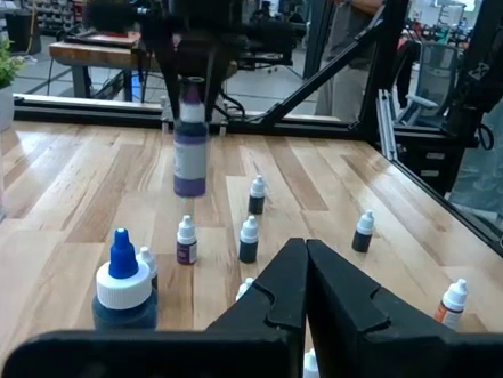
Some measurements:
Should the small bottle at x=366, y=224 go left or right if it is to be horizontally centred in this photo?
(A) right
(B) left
(B)
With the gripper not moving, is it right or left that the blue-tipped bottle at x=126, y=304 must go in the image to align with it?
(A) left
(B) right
(B)
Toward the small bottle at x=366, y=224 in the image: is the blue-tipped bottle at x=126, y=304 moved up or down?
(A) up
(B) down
(A)
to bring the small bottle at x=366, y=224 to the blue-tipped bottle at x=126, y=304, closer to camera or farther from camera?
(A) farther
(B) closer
(B)
